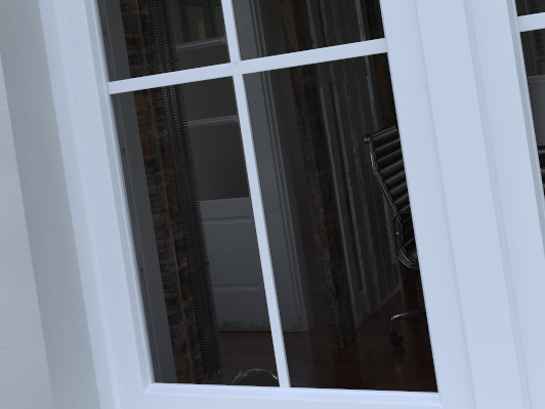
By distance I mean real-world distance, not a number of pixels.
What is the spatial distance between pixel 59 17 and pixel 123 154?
1549 millimetres

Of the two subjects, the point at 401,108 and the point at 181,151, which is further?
the point at 181,151

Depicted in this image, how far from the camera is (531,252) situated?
1374mm

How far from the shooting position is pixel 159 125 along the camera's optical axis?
3.34 meters

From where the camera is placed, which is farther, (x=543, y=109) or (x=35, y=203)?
(x=543, y=109)

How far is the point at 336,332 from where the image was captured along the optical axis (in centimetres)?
457

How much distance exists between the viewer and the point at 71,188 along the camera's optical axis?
1680mm

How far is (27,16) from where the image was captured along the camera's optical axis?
1.60 metres

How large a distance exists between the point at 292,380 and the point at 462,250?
2.93 m

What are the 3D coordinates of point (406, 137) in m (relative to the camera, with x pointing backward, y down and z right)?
(-1.42, -0.10, 0.21)

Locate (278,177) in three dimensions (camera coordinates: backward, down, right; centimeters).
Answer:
(-485, -14, 3)

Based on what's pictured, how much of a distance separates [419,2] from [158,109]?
2.10m

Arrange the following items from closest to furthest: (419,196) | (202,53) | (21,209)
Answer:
(419,196) → (21,209) → (202,53)

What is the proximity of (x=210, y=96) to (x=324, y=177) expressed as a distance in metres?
0.85

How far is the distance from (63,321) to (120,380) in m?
0.17

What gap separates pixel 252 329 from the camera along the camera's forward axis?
16.7ft

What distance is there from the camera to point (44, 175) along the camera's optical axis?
1627 mm

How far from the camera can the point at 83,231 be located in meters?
1.69

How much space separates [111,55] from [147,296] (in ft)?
2.82

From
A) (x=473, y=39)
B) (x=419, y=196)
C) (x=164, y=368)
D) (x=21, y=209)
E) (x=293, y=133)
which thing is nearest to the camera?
(x=473, y=39)

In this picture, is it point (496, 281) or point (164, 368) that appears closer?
point (496, 281)

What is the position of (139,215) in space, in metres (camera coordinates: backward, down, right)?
(-3.21, 0.04, -0.47)

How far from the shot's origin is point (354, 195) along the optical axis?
16.5 ft
